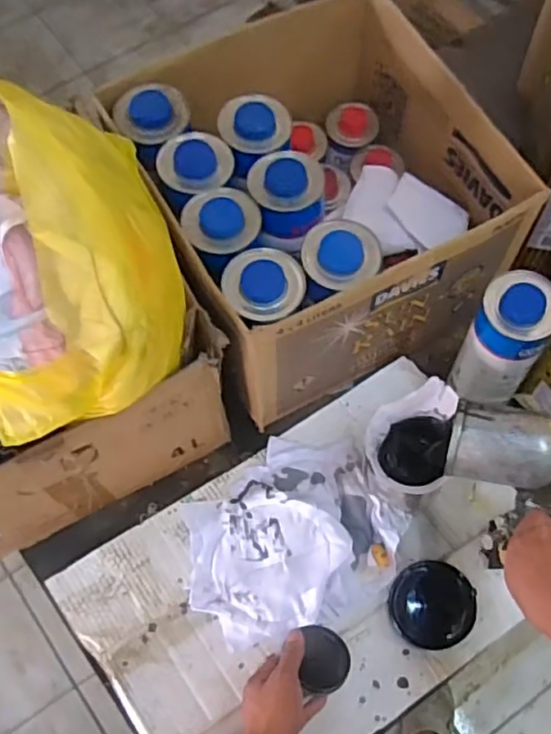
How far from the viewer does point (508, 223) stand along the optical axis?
72.9 cm

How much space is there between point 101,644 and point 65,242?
1.379 feet

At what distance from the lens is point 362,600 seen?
69.8cm

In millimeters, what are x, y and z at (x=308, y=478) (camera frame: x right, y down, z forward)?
(40, 141, 776)

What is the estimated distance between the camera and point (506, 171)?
0.78m

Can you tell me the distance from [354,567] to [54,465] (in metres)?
0.34

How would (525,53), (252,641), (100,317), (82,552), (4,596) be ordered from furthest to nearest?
(4,596) → (525,53) → (82,552) → (252,641) → (100,317)

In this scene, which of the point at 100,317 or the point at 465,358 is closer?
the point at 100,317

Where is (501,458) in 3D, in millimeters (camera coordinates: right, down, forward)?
(211, 88, 587)

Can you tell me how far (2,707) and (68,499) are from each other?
84.1 cm

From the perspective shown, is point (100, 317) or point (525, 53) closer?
point (100, 317)

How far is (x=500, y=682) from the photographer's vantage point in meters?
1.25

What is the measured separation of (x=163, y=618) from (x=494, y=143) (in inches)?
25.77

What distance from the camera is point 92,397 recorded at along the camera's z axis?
1.772 ft

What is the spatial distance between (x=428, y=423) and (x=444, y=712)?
30.87 inches

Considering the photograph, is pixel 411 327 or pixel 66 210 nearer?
pixel 66 210

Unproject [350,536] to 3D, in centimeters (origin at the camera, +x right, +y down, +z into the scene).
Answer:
(8.5, 19.7, 71.3)

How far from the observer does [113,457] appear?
0.70m

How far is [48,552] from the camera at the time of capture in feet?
2.47

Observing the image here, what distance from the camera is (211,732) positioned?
62.9 centimetres

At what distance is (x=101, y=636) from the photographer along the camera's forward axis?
0.68 meters

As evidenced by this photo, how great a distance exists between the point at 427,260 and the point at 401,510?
0.890ft

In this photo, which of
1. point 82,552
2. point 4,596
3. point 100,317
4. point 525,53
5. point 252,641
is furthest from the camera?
point 4,596
